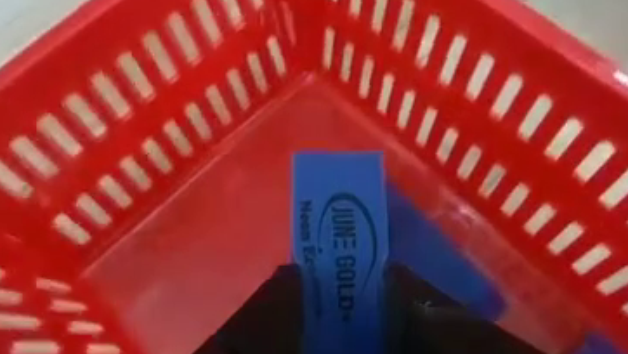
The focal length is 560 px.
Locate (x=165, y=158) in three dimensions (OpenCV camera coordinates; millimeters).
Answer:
(-39, -5, 149)

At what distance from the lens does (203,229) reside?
0.151 m

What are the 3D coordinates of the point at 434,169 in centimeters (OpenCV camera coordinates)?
(3.2, -0.2, 15.2)

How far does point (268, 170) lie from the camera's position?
0.513 ft

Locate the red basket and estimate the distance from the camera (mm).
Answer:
(92, 117), 128 mm

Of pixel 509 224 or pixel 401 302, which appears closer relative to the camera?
pixel 401 302

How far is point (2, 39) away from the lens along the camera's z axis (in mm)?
186

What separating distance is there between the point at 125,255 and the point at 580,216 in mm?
110

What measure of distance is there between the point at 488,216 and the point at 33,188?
0.109 meters

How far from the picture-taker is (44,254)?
0.135 metres

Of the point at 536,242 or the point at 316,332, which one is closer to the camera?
the point at 316,332

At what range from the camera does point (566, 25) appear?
17.6cm

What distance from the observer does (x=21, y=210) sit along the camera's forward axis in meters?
0.124

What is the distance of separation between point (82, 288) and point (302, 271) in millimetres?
70

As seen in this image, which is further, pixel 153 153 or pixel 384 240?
pixel 153 153

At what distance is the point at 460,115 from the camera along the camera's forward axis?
0.434 feet

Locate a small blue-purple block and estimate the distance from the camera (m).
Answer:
(337, 238), 0.108 m

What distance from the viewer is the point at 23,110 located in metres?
0.112
